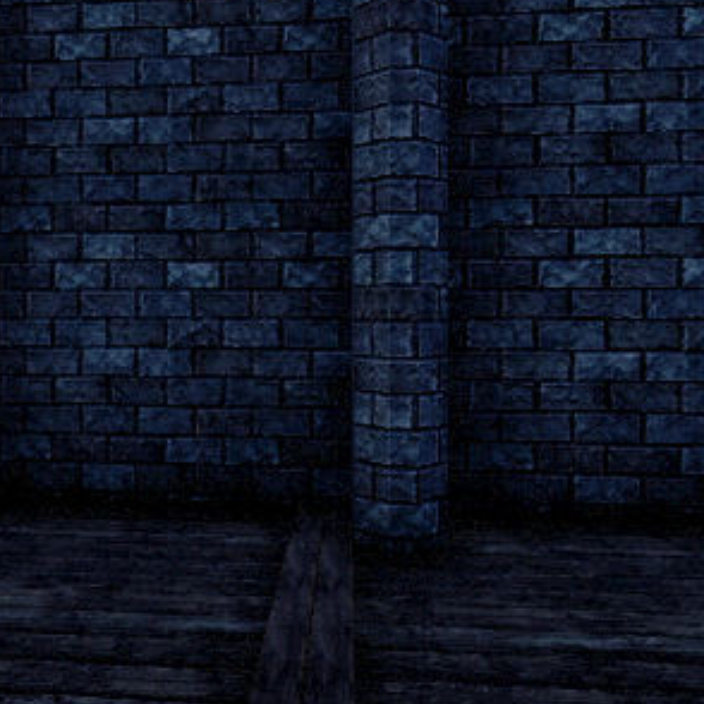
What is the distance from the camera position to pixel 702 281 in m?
4.84

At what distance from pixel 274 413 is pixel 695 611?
2.48m

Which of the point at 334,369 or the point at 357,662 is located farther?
the point at 334,369

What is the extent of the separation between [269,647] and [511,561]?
5.25 ft

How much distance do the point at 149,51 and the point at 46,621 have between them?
3474 millimetres

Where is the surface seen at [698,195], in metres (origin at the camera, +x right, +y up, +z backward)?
(2.03, 0.96, -4.81)

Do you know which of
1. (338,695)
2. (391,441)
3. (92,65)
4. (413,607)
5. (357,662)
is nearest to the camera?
(338,695)

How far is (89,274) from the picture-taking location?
481 cm

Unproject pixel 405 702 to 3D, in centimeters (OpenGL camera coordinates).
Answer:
(15, -111, -255)

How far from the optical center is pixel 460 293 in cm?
483

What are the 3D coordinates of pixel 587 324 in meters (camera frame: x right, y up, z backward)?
(1.39, 0.18, -4.85)

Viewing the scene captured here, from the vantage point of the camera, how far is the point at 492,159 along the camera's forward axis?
4.79 metres

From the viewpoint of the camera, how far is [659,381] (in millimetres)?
4877

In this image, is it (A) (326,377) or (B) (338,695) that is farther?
(A) (326,377)

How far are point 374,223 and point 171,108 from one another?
1710 mm

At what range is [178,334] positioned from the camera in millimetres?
4836

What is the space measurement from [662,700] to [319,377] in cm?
268

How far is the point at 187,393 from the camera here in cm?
486

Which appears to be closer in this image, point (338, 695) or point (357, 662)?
point (338, 695)

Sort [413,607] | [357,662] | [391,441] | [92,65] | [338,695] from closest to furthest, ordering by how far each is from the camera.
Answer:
[338,695] < [357,662] < [413,607] < [391,441] < [92,65]

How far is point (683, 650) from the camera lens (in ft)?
10.0

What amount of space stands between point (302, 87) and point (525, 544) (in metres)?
2.99

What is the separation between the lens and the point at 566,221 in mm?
4817
